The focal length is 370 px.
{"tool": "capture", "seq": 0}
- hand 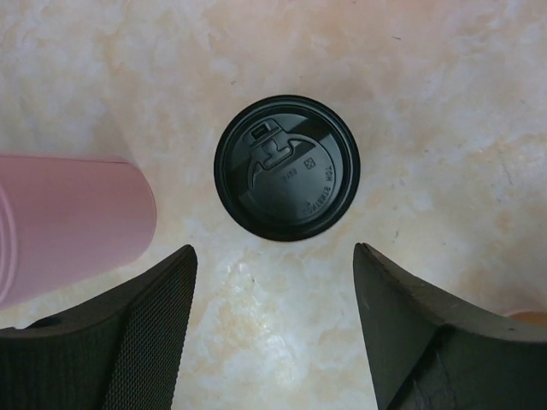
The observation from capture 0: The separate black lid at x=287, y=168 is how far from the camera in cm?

24.6

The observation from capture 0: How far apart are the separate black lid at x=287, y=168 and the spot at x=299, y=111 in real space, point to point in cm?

3.7

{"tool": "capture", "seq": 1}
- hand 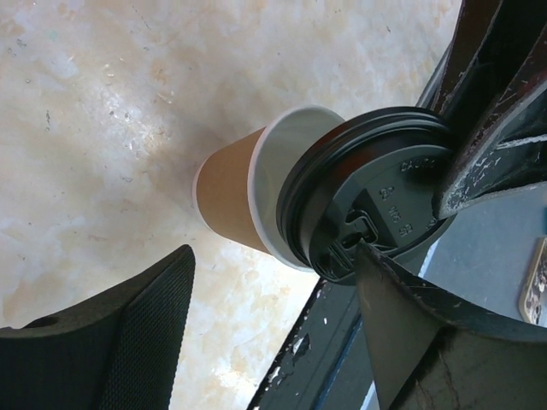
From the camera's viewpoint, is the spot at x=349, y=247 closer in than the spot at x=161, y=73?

Yes

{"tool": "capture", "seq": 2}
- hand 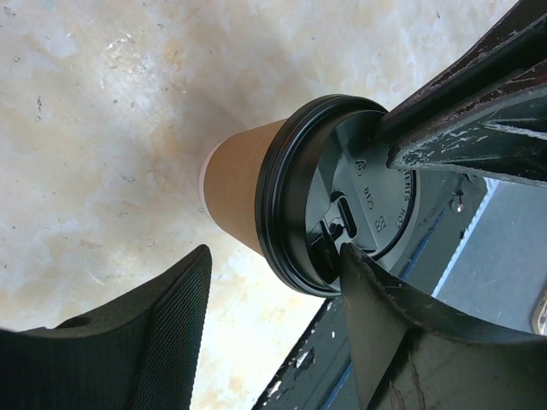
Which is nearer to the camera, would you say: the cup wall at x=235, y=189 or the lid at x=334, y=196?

lid

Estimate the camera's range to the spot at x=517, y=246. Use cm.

49.5

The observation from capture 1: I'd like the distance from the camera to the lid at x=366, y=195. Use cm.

14.6

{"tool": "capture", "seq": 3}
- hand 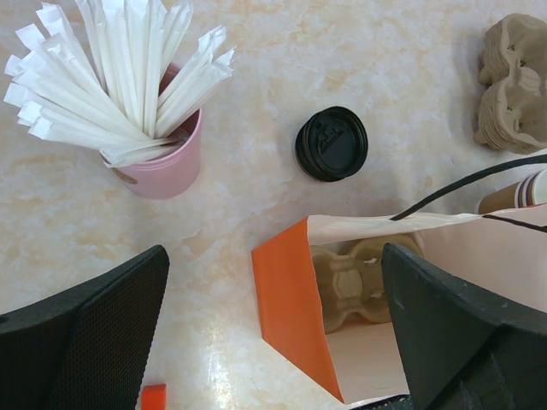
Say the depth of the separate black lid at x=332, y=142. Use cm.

48.8

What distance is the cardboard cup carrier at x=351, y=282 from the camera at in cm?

45.3

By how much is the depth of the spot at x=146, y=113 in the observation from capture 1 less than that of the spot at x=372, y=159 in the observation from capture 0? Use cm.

4.6

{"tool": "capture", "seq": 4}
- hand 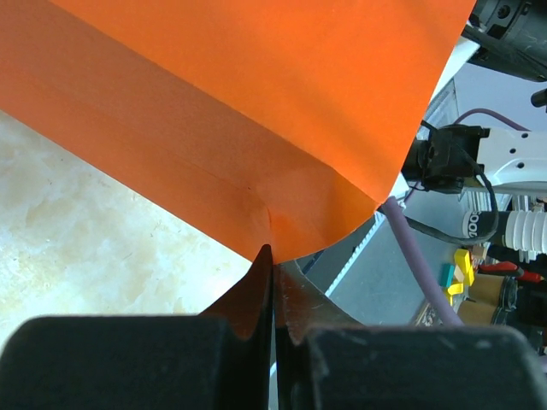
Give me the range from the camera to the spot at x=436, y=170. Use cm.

49.7

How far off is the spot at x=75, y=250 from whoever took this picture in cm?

27.8

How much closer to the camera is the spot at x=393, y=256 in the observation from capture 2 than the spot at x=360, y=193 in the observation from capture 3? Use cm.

36.3

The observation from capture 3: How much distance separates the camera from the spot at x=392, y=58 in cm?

58.5

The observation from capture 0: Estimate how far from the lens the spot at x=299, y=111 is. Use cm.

23.2

